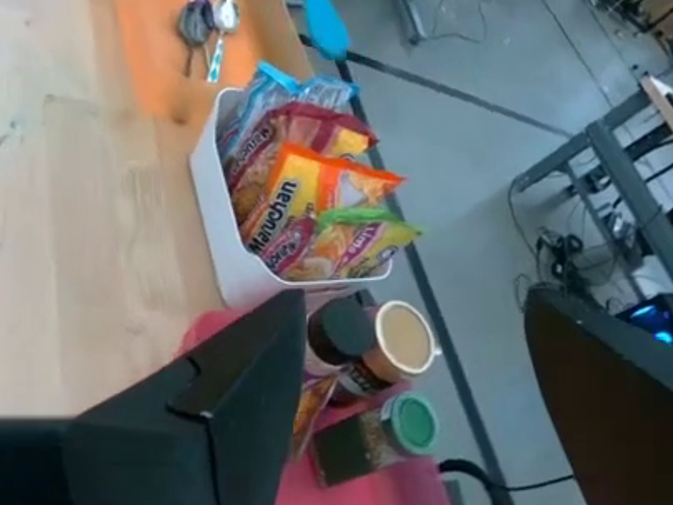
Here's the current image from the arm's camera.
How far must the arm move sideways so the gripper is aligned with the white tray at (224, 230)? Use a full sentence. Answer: The horizontal offset in the image from the tool tip to the white tray at (224, 230) is 12.8cm left.
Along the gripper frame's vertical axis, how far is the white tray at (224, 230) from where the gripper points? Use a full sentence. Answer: In gripper coordinates, the vertical correction needed to align with the white tray at (224, 230) is 11.5cm down.
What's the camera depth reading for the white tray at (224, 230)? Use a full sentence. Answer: The z-distance from the camera to the white tray at (224, 230) is 45.5cm.
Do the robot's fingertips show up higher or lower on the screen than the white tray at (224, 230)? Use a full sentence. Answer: In the frame, the robot's fingertips appear lower than the white tray at (224, 230).
